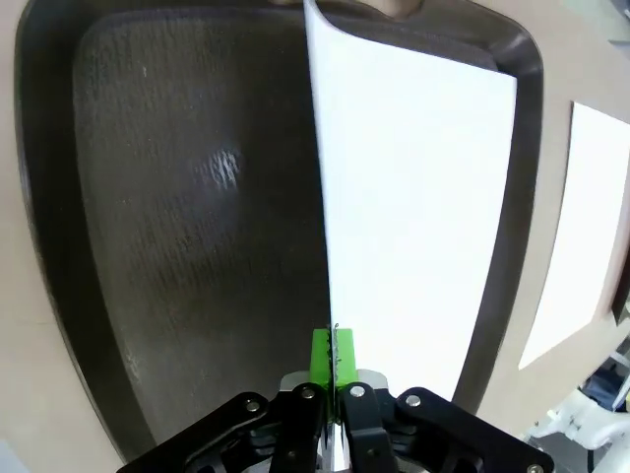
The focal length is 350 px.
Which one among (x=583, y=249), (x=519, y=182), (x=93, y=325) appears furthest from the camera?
(x=583, y=249)

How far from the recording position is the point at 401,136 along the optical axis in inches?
7.16

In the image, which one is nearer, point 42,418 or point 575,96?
point 42,418

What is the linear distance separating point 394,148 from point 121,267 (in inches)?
5.98

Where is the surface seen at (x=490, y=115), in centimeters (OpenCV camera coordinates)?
(11.1, -8.8, 20.0)

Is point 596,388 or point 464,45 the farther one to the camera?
point 596,388

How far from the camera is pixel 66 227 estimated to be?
12.8cm

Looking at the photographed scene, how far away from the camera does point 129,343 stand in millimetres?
165

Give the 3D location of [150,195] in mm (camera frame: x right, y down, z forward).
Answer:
(-76, -25, 146)

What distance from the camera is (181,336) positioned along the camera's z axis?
177mm

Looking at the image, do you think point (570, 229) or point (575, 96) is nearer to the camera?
point (575, 96)

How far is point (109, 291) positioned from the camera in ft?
0.498

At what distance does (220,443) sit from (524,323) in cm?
34.8

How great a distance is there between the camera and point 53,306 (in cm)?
12.5

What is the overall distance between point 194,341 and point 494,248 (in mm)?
217

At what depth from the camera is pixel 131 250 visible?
0.151m

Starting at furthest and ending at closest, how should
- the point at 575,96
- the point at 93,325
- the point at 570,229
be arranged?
the point at 570,229
the point at 575,96
the point at 93,325

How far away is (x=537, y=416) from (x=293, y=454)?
62.9 cm

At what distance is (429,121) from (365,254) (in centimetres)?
8.5

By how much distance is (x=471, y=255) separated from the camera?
9.45 inches

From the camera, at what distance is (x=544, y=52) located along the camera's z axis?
0.217 m

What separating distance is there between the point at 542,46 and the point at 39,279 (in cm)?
37.4

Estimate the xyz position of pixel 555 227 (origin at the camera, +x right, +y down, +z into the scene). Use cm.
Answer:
(23.3, -2.4, 29.6)
